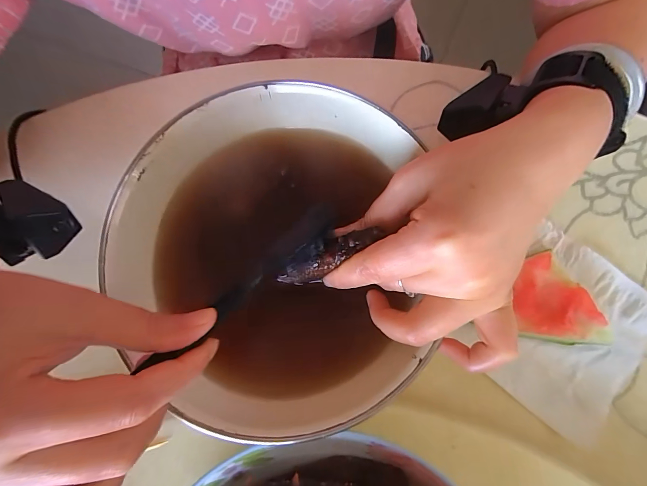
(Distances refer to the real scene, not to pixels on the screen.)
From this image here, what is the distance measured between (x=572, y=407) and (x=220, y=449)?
248 millimetres

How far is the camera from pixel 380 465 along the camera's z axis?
0.179 meters

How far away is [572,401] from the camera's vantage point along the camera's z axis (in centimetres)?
23.3

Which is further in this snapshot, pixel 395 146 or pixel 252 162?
pixel 252 162

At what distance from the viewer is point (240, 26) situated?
25.6cm

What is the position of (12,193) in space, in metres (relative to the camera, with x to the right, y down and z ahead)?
(-0.216, -0.034, 0.224)

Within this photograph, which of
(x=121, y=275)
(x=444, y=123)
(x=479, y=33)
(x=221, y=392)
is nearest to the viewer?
(x=221, y=392)

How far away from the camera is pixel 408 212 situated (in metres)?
0.173

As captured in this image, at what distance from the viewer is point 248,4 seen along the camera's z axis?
0.791ft

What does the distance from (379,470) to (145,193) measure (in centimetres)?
21.4

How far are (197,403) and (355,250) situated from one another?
0.380ft

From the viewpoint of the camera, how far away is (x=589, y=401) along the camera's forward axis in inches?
9.11

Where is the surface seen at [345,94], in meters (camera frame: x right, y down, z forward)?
(0.014, -0.093, 0.203)

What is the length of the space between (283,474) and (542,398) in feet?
0.622

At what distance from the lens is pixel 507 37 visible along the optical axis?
1091mm

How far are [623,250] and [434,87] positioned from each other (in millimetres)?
206

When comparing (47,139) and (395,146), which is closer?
(395,146)

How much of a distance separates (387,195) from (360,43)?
25.0 centimetres

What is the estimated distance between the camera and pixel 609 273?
24.6 centimetres

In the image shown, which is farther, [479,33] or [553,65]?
[479,33]

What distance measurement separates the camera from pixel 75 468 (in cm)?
11.7

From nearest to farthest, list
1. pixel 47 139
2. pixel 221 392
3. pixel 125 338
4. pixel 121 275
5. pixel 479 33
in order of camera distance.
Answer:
pixel 125 338 → pixel 221 392 → pixel 121 275 → pixel 47 139 → pixel 479 33

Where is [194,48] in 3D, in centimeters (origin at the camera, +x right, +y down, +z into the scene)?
(-12.1, -18.2, 30.2)
